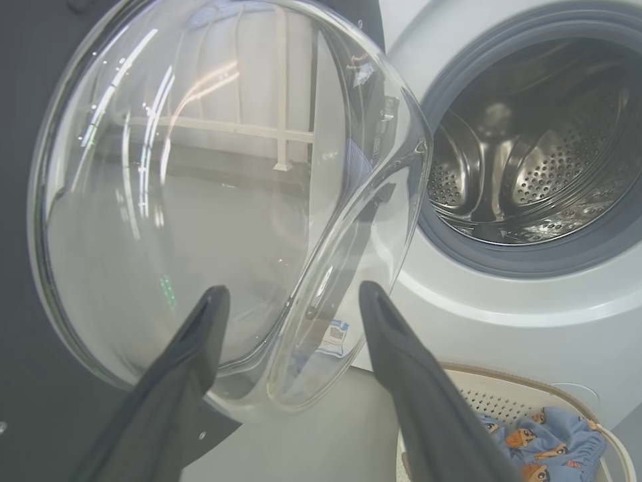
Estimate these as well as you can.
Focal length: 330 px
> I'm trying to figure out if the cream basket at (517, 395) or the surface at (537, 196) is closer to the camera. Which?
A. the cream basket at (517, 395)
B. the surface at (537, 196)
A
> Looking at this photo, what's the depth of the surface at (542, 321)?
A. 231.3 centimeters
B. 107.5 centimeters
C. 497.7 centimeters
D. 49.9 centimeters
D
> farther from camera: the surface at (515, 402) or the surface at (607, 210)?
A. the surface at (607, 210)
B. the surface at (515, 402)
B
> Depth of the surface at (503, 45) from the viewer?
A. 6.3 centimeters
B. 19.4 centimeters
C. 11.1 centimeters
D. 34.1 centimeters
D
> Is the surface at (277, 447) set back farther from the camera than the surface at (616, 318)?
A. Yes
B. No
A
